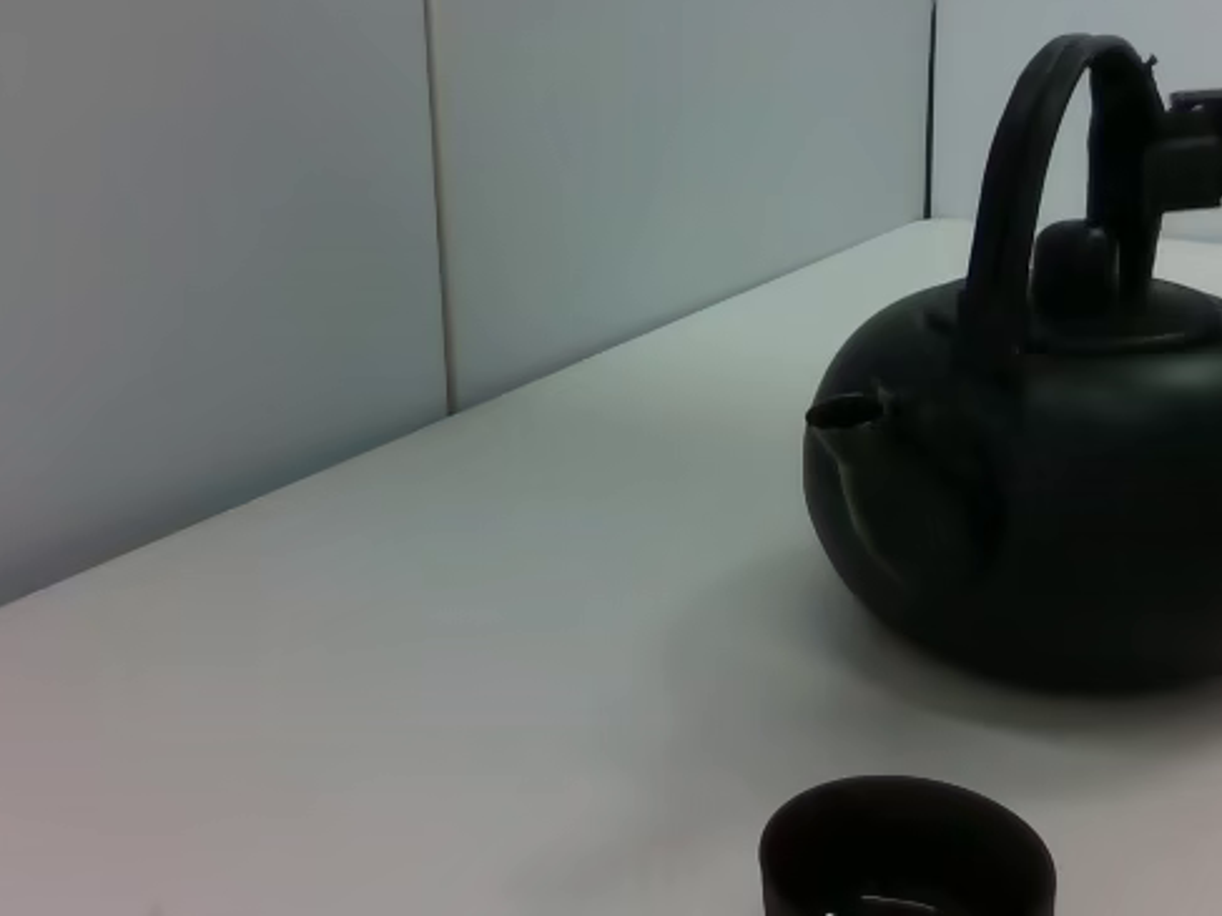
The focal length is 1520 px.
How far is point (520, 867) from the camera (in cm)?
32.3
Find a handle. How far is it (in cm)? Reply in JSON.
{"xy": [1035, 189], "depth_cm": 35.4}
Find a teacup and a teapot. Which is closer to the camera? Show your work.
Teacup: at (904, 867), depth ≈ 29.1 cm
Teapot: at (1085, 503), depth ≈ 34.7 cm
Depths: 29.1 < 34.7
Answer: teacup
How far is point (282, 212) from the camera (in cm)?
52.4
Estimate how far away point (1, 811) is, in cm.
35.4
